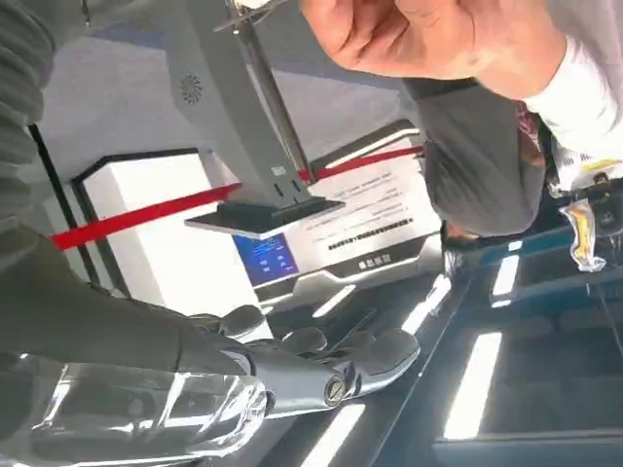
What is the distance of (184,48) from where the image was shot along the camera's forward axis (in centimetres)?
127.9

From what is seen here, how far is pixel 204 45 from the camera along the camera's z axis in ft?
4.115

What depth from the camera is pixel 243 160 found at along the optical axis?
126.8 centimetres

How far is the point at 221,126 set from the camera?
4.199 feet

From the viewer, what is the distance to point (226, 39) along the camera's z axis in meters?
1.322

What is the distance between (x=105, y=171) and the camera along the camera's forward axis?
8.981 ft

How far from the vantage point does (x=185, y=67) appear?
1295 mm

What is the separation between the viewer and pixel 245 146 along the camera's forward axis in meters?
1.258

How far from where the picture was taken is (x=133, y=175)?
278.6 centimetres
